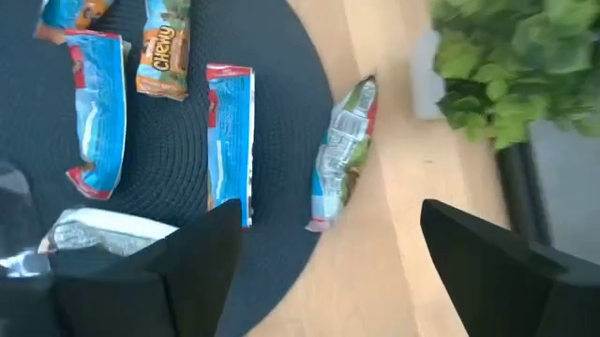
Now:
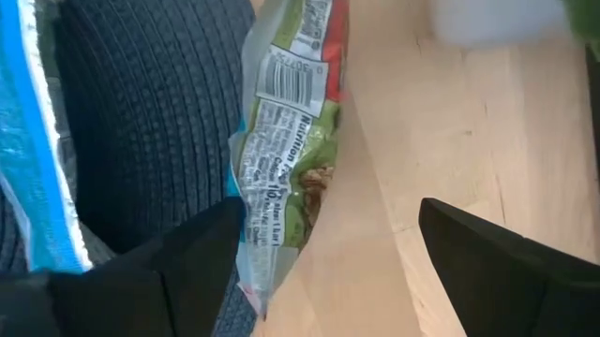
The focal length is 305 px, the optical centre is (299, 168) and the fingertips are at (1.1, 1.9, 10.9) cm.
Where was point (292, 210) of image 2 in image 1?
[343, 184]
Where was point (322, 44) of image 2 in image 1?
[367, 111]
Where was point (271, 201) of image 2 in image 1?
[335, 178]
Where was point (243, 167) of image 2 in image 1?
[323, 161]
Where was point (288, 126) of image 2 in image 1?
[345, 145]
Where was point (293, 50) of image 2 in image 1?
[354, 112]
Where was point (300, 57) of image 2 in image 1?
[357, 115]
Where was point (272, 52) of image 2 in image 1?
[343, 112]
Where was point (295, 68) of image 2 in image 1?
[353, 120]
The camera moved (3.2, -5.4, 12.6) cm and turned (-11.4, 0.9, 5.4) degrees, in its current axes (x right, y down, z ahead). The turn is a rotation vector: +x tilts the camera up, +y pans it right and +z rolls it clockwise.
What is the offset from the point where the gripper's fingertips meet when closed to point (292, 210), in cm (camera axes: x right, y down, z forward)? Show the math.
Match in image 1: (343, 184)
Lens distortion: small
With the camera's turn undone = (343, 184) rotated by (11.4, -0.9, -5.4) degrees = (337, 119)
Disparity in y = 119 − 210 = -91 px
Pixels from centre = 119 − 168 = -49 px
Depth = (focal length × move down − pixels from centre × move ahead) / disparity = (305 × (-5.4) − (-49) × 12.6) / (-91) = (-1647 − (-617.4)) / (-91) = -1029.6 / (-91) = 11.3 cm
Right of the camera = (x − centre x) × depth / focal length = (292 − 299) × 11.3 / 305 = -0.3 cm
Down from the camera = (y − centre y) × depth / focal length = (210 − 168) × 11.3 / 305 = 1.6 cm
From the fingertips = (right, down, depth) − fingertips = (-0.3, 1.6, 11.3) − (1.1, 1.9, 10.9) = (-1.4, -0.3, 0.4) cm
Between the fingers? yes
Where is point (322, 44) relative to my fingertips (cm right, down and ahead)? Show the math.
Match in image 1: (367, 111)
Lens distortion: small, but the parallax is too slight for a reliable depth
Depth ≈ 9.9 cm
Right of the camera = (x − centre x) × depth / focal length = (322 − 299) × 9.9 / 305 = 0.7 cm
Down from the camera = (y − centre y) × depth / focal length = (44 − 168) × 9.9 / 305 = -4.0 cm
From the fingertips = (right, down, depth) − fingertips = (0.7, -4.0, 9.9) − (1.1, 1.9, 10.9) = (-0.4, -5.9, -1.0) cm
Between the fingers? no
